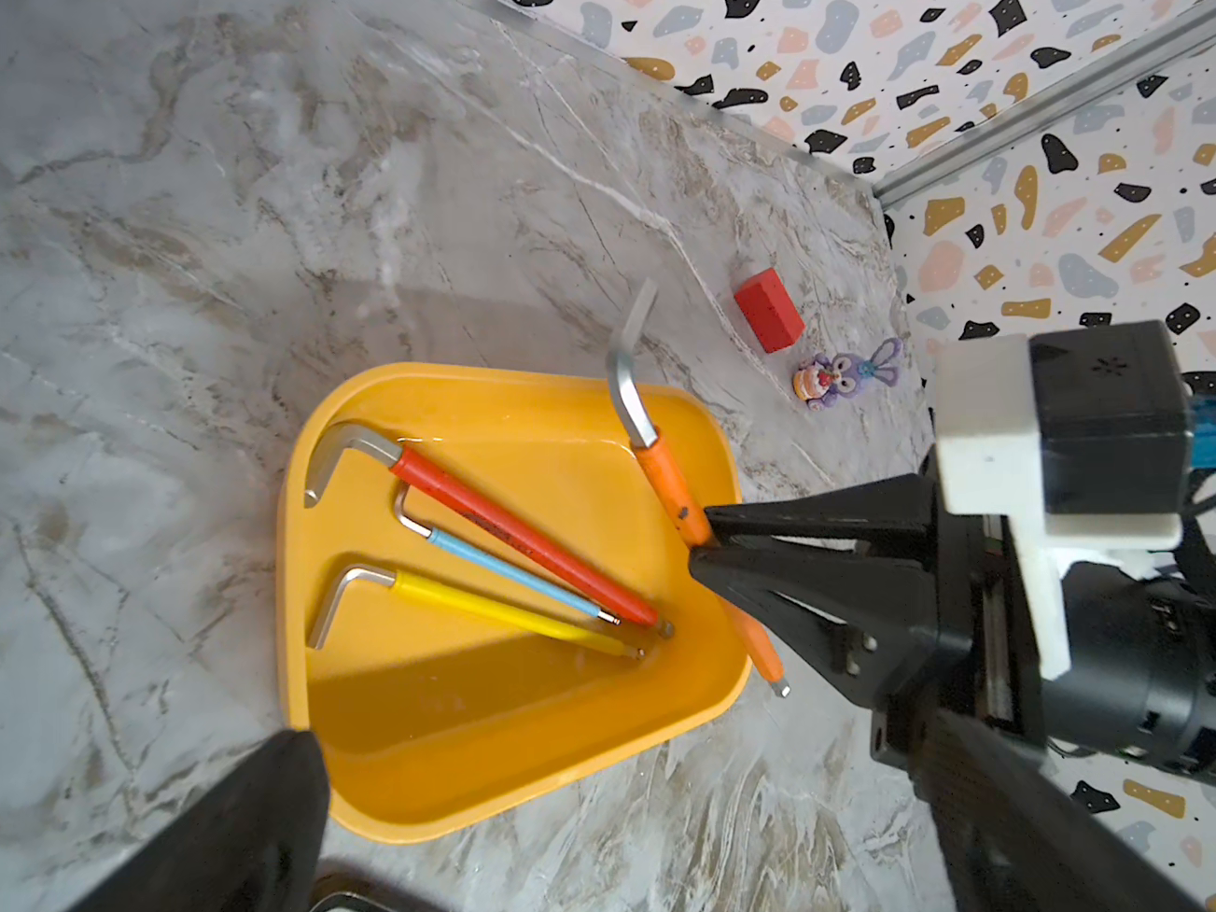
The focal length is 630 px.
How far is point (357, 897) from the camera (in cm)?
24.7
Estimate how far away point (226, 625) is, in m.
0.246
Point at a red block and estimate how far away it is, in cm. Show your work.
Pixel: (764, 301)
Edges: (750, 277), (789, 345)
Apparent size = sqrt((789 - 750)**2 + (345 - 277)**2) = 78 px
Physical size ~ 6.1 cm
Depth = focal length * physical size / apparent size = 630 * 6.1 / 78 = 49.3 cm
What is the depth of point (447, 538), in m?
0.303
